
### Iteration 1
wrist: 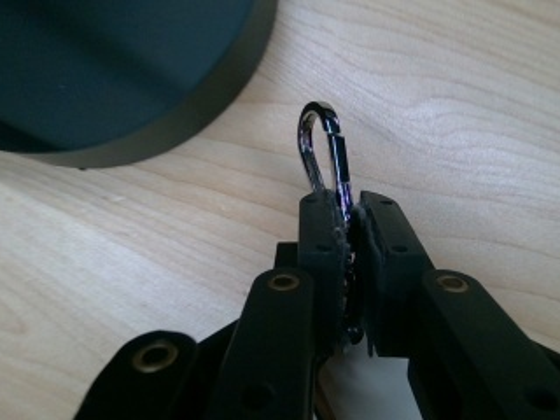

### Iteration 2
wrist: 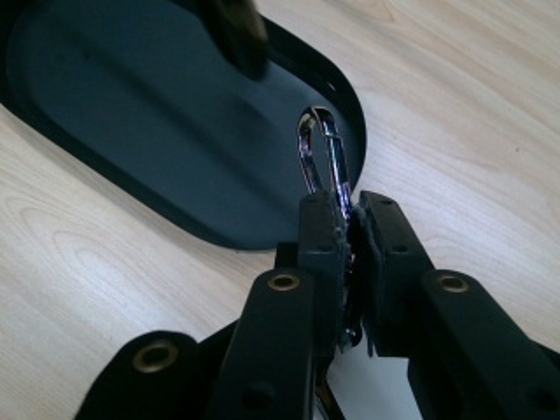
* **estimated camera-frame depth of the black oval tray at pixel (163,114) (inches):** 11.6
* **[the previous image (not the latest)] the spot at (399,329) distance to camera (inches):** 3.1
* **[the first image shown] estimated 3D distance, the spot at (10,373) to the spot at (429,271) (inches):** 6.7
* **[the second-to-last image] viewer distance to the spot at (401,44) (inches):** 5.9
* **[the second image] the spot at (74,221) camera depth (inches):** 11.2
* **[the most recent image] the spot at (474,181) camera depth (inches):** 10.7
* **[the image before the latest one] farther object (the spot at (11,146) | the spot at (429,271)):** spot at (11,146)
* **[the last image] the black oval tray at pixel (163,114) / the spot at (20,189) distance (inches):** 4.6
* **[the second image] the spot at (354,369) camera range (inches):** 10.0
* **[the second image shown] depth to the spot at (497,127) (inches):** 11.0
